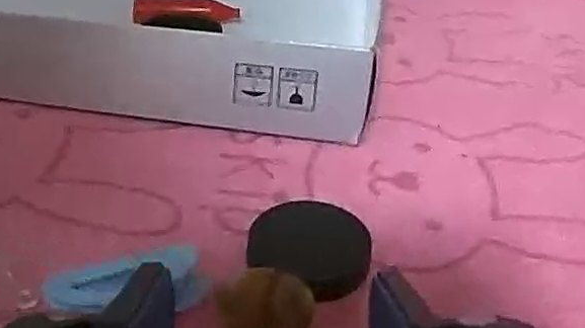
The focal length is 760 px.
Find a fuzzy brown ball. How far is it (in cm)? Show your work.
Location: (266, 308)
Endpoints: (212, 292), (312, 324)
Apparent size = sqrt((312 - 212)^2 + (324 - 292)^2) = 105 px
Physical size: about 2.4 cm
Distance from the camera = focal length * physical size / apparent size = 760 * 2.4 / 105 = 17.4 cm
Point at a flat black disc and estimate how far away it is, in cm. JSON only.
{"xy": [311, 249], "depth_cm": 19.7}
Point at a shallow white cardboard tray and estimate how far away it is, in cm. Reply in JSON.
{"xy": [38, 65], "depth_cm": 25.1}
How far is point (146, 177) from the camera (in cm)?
23.0
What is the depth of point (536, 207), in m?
0.23
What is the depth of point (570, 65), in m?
0.32
